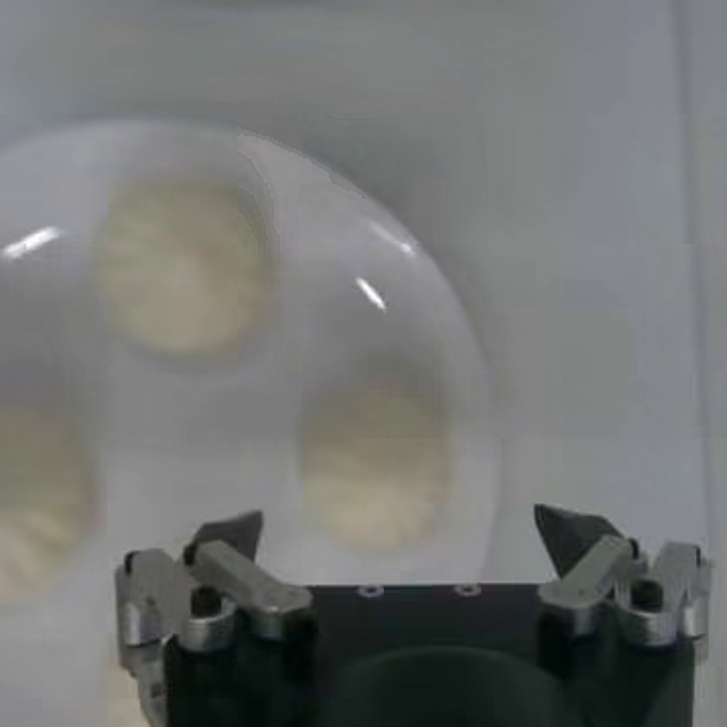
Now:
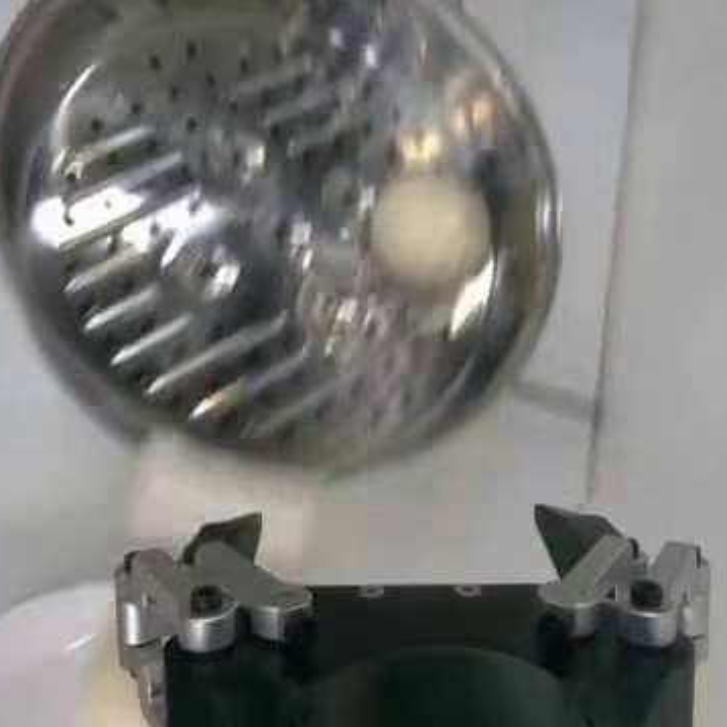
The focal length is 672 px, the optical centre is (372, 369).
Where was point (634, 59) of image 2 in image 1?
out of view
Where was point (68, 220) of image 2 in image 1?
out of view
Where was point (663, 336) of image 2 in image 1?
out of view
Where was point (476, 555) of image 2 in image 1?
[562, 87]
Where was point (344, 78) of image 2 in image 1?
out of view
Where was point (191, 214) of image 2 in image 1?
out of view
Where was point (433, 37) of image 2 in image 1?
out of view
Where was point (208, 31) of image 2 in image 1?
out of view
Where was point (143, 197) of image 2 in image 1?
out of view
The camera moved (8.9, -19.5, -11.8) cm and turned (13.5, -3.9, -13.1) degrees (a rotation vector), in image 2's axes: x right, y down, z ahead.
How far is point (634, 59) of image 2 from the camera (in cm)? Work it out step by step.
Same point in image 1: out of view, so can't triangulate
Depth by eye ≈ 72.3 cm
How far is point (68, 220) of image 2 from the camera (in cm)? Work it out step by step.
Same point in image 1: out of view, so can't triangulate
Depth by eye ≈ 36.4 cm
